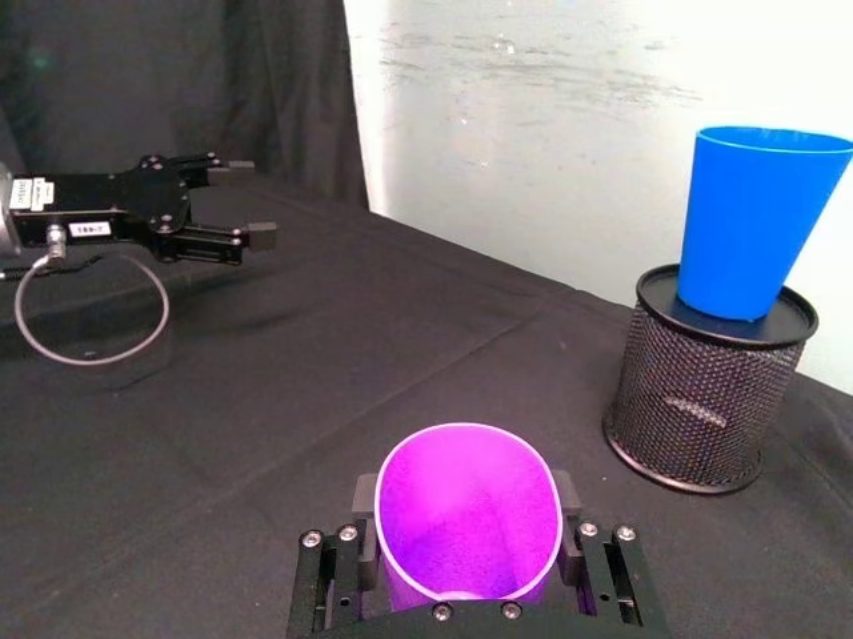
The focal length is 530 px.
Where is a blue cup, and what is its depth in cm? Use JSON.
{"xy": [763, 185], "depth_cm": 21.4}
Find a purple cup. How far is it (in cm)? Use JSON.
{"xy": [469, 515], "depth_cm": 17.1}
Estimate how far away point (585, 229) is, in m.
0.794
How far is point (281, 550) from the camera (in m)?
0.249
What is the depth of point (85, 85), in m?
0.707
